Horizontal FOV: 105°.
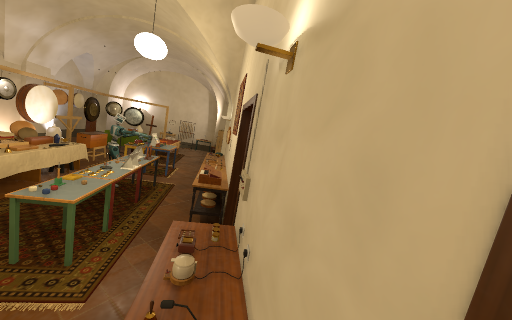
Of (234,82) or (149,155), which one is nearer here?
(149,155)

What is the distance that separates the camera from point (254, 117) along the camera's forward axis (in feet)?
6.52

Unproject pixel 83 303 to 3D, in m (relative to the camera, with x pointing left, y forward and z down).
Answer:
(1.548, 1.789, 1.288)

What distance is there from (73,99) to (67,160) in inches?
156.21

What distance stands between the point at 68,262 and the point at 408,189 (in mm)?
3085

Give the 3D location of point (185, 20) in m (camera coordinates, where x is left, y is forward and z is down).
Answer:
(1.844, 5.214, -3.650)

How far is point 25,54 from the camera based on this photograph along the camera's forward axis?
19.837 ft

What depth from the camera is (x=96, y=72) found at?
360.85 inches

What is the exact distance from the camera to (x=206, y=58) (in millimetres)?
6946

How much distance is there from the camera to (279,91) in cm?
121.3

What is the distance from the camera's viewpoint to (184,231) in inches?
70.45

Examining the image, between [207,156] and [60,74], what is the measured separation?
745.4 centimetres

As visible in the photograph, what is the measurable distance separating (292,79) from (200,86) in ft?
40.00

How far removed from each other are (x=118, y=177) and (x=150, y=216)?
934 millimetres

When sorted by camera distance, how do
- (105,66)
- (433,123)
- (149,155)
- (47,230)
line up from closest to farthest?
(433,123), (47,230), (149,155), (105,66)

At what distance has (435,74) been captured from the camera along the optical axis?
0.31 metres

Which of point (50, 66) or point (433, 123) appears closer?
point (433, 123)

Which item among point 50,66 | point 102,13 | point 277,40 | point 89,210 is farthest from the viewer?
point 50,66

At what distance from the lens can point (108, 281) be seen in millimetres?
2061

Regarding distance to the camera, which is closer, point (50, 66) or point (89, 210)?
point (89, 210)

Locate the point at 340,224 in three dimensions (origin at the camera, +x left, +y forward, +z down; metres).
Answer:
(-0.203, 0.479, 0.155)

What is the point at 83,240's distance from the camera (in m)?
2.58

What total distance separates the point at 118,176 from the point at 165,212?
1.12 m
